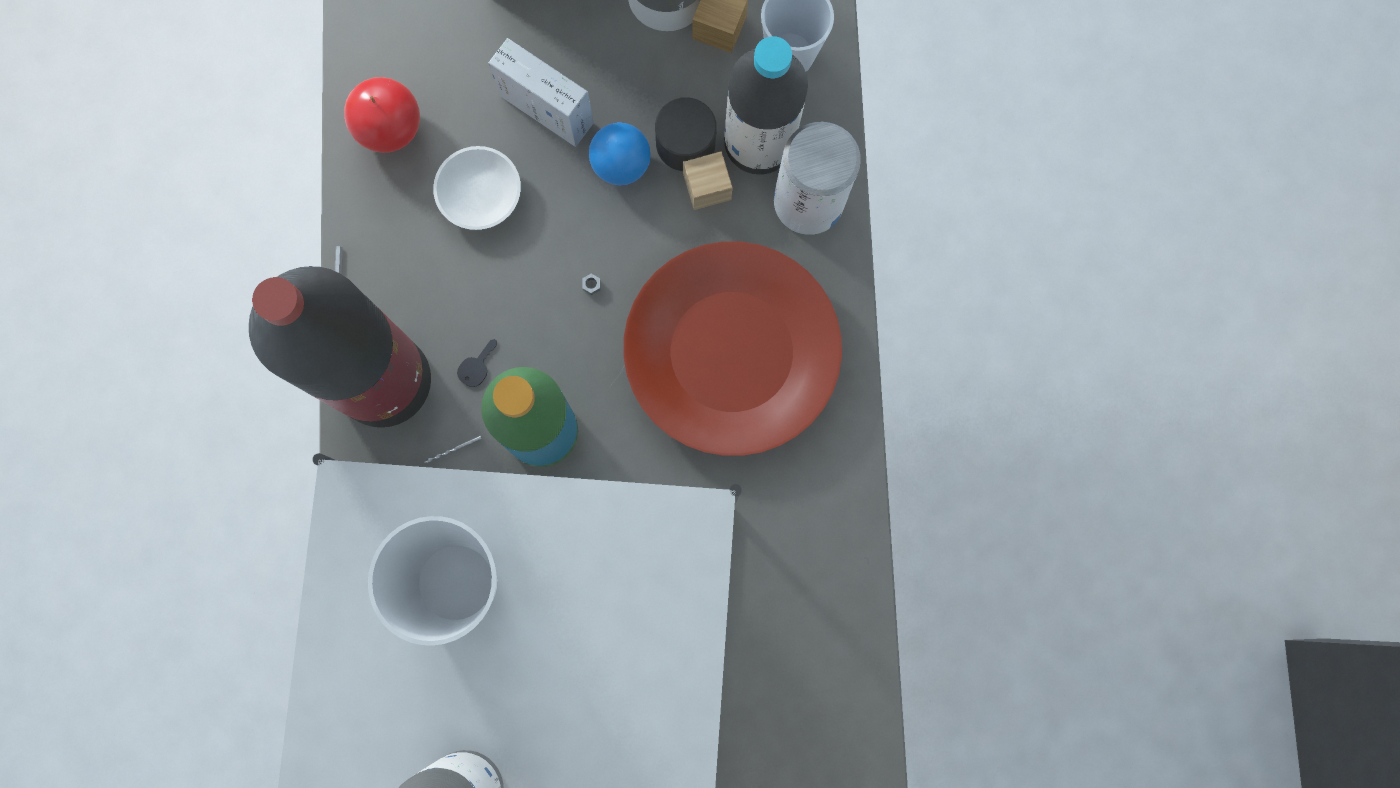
From the camera's viewpoint, is the bottle at pixel 530,416 closer in than the cylinder at pixel 684,131? Return a boolean. True
What depth does the camera see the plate at pixel 732,348 at, in inches? 45.8 inches.
i need the depth for the box at pixel 541,92
Answer in inches. 44.3 inches.
